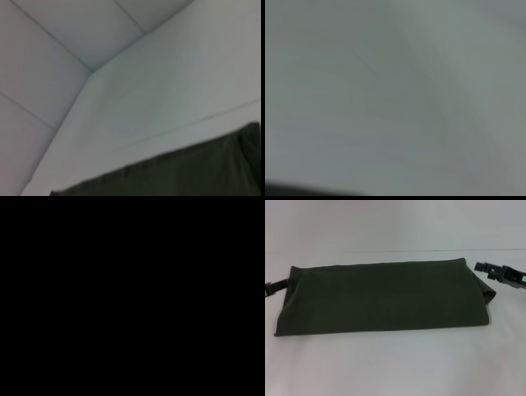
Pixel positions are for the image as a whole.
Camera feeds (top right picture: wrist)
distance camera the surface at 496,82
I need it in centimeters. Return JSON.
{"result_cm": 81.9}
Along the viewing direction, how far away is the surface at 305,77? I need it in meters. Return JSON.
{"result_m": 0.492}
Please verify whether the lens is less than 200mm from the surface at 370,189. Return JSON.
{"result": false}
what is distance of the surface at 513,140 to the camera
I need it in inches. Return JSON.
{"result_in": 26.6}
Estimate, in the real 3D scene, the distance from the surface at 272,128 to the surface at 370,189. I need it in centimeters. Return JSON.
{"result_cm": 8.4}
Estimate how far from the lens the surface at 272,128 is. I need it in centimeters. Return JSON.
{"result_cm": 40.5}
